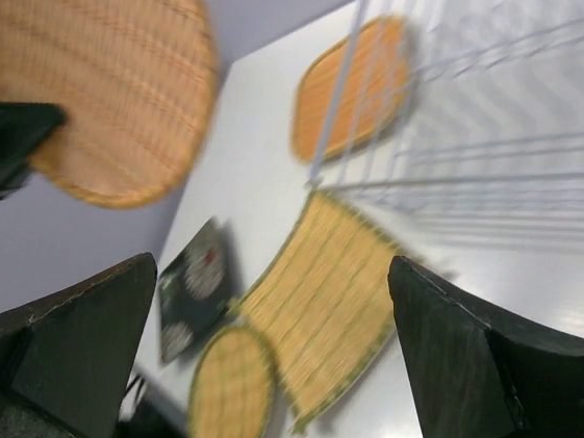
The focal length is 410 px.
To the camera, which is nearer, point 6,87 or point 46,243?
point 6,87

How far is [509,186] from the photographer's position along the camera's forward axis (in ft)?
1.193

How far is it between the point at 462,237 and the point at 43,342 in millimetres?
366

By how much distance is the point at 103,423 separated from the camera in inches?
4.29

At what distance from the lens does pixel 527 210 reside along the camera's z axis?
346 millimetres

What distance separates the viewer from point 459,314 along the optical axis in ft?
0.296

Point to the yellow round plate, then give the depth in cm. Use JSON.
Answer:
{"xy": [230, 392], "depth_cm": 54.0}

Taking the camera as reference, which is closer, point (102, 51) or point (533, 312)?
point (102, 51)

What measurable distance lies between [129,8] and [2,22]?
10.3cm

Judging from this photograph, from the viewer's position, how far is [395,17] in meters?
0.545

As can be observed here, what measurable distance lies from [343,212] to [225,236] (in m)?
0.278

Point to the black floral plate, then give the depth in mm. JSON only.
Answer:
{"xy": [195, 293], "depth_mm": 693}

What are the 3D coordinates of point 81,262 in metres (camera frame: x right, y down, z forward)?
(-0.425, 0.088, 0.816)

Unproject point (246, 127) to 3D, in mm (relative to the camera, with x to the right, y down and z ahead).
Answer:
(-90, -179, 796)

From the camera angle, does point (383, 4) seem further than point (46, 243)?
No

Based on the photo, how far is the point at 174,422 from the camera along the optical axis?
2.002 feet

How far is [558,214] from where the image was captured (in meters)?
0.327

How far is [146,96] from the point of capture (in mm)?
219

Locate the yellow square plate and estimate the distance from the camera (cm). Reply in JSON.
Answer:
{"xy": [324, 299], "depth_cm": 48.0}

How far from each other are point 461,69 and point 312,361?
0.362 meters
